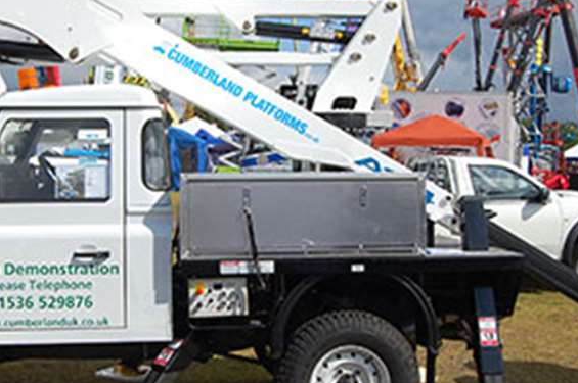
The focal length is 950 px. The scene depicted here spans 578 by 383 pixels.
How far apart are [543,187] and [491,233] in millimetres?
5897

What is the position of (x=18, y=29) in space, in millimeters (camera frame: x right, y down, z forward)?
(-1883, -1134, 6581)

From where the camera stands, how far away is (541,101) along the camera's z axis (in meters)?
40.1

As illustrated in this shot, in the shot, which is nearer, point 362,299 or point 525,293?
point 362,299

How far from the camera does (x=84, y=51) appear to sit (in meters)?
6.52

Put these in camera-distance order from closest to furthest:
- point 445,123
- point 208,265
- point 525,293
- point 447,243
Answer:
point 208,265 < point 447,243 < point 525,293 < point 445,123

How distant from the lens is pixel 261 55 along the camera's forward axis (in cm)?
744

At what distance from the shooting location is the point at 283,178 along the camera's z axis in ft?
18.7

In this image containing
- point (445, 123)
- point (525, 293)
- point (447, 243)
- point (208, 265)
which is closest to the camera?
point (208, 265)

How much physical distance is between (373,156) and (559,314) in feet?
18.0

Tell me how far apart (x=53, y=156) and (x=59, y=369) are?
9.56 ft

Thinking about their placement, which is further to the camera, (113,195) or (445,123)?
(445,123)

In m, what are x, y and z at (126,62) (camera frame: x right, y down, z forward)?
(-1.12, -0.89, 6.54)

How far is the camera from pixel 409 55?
1636 inches

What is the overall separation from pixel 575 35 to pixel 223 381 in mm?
21975

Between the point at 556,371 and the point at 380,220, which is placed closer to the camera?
the point at 380,220

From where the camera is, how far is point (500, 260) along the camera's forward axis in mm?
6009

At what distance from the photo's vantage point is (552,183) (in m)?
23.0

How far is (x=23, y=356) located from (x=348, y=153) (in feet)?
8.32

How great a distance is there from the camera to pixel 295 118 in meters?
6.58

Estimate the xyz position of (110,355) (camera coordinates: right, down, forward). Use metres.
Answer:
(-1.10, 1.02, 5.86)

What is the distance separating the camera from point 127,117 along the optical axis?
5.90m

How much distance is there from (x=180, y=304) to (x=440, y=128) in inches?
524
